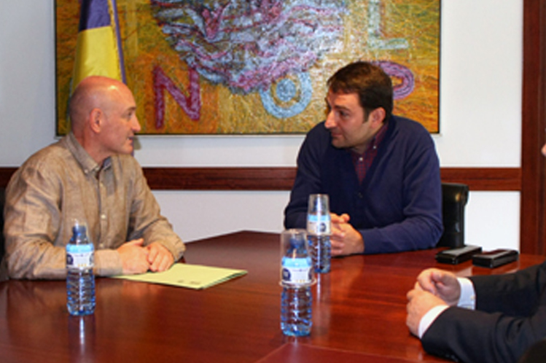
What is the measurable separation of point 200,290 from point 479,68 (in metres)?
2.60

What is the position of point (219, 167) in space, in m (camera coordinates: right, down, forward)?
(-0.31, -0.08, 4.38)

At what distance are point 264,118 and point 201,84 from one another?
0.42 meters

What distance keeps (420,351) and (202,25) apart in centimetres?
306

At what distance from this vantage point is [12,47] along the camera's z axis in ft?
15.0

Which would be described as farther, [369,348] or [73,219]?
[73,219]

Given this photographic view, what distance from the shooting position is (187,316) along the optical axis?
71.1 inches

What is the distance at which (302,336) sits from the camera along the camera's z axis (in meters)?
1.66

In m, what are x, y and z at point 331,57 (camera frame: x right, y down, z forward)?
(0.32, -0.69, 4.21)

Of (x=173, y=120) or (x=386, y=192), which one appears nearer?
(x=386, y=192)

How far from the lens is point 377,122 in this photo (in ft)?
10.4

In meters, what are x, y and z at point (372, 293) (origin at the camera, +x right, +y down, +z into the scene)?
(0.27, 0.30, 2.08)

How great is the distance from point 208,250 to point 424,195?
0.87 meters

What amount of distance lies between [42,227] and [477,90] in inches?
104

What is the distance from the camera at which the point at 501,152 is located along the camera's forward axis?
416 cm

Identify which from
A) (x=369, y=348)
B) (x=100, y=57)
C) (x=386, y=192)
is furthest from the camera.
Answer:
(x=100, y=57)

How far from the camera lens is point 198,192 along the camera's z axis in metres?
4.44

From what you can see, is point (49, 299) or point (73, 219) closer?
point (49, 299)

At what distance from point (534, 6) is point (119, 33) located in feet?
7.28

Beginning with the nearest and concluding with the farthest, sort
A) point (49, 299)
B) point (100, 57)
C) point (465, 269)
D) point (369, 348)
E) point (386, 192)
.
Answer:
point (369, 348), point (49, 299), point (465, 269), point (386, 192), point (100, 57)

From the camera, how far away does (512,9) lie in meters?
4.10

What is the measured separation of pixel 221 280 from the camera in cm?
220

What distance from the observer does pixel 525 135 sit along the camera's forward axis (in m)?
4.12
